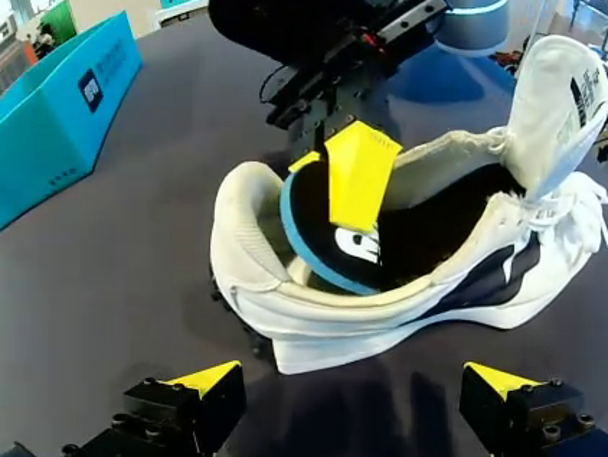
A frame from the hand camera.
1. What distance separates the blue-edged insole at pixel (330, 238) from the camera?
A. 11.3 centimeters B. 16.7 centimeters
A.
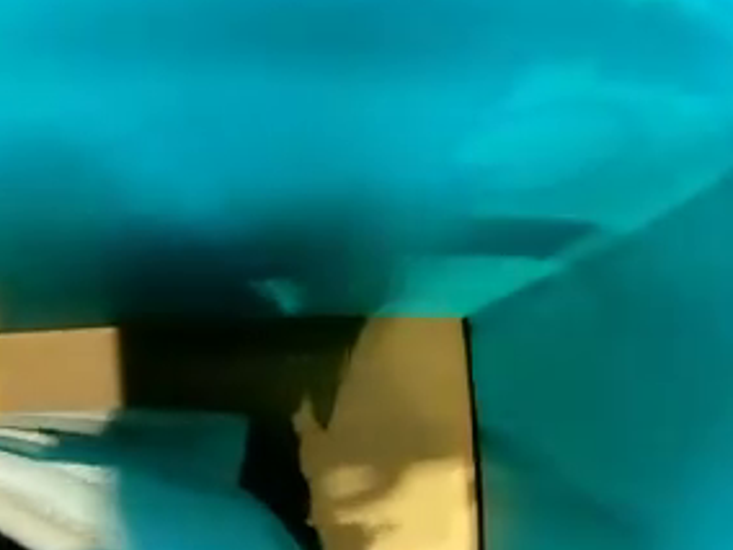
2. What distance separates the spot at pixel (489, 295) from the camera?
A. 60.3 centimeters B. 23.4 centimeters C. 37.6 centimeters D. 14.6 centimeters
D.
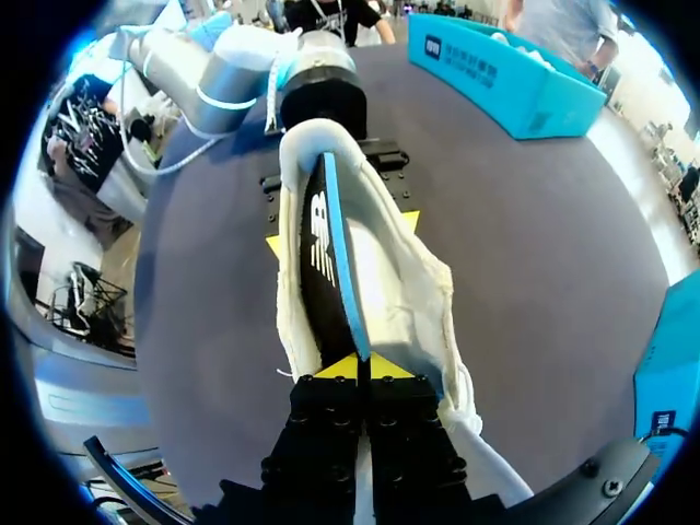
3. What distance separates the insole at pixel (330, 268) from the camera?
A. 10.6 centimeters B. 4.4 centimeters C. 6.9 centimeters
A.
